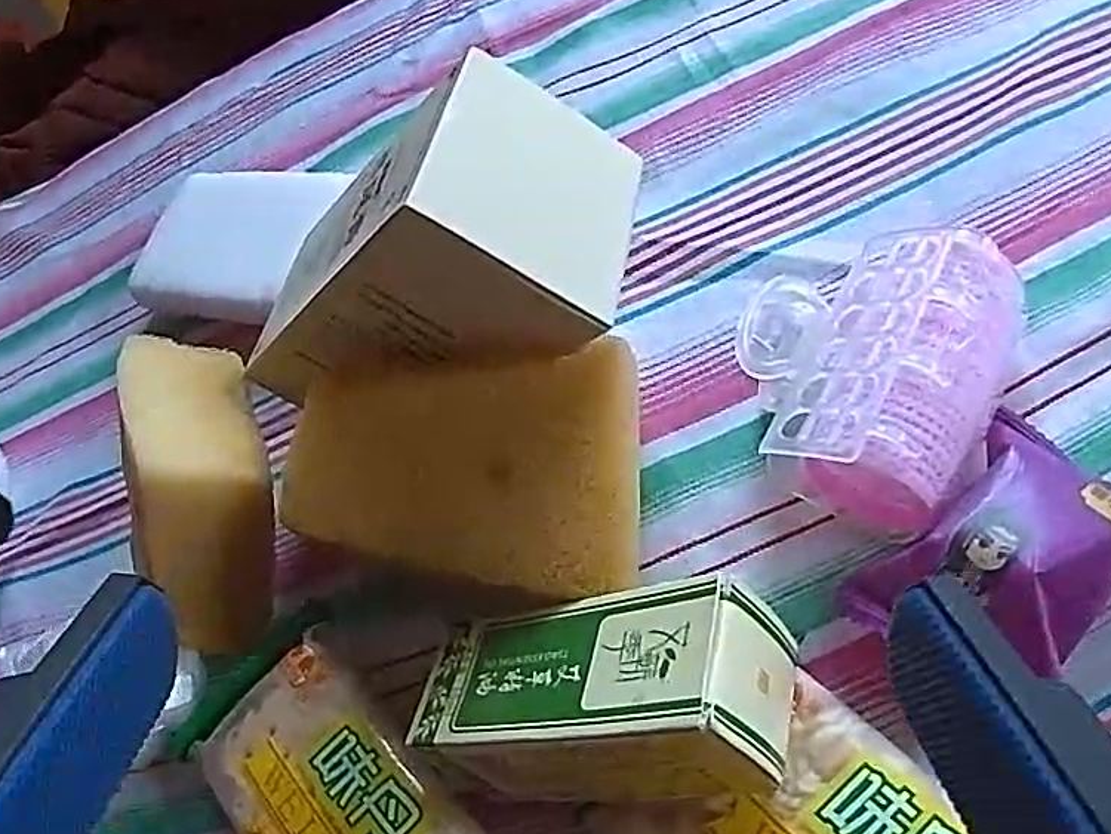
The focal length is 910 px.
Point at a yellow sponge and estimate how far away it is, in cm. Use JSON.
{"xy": [486, 474], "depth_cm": 18.6}
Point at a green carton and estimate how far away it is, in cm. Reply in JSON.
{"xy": [659, 689], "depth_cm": 14.2}
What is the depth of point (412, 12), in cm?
39.2
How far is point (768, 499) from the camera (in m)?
0.208
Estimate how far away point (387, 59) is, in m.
0.377
